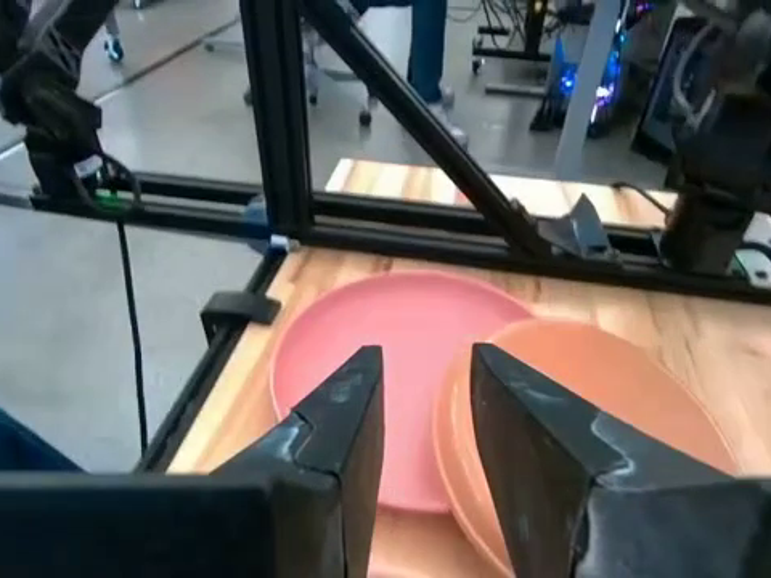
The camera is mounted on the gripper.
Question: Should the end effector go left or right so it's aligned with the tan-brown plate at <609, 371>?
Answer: right

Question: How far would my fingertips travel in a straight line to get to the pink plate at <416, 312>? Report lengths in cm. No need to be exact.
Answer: about 31 cm

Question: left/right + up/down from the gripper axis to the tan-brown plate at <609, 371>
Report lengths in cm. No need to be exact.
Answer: 14 cm to the right, 11 cm down

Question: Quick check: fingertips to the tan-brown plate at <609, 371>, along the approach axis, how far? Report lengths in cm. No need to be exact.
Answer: about 20 cm

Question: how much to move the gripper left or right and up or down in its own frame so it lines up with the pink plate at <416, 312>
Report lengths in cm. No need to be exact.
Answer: 2 cm to the right, 11 cm down

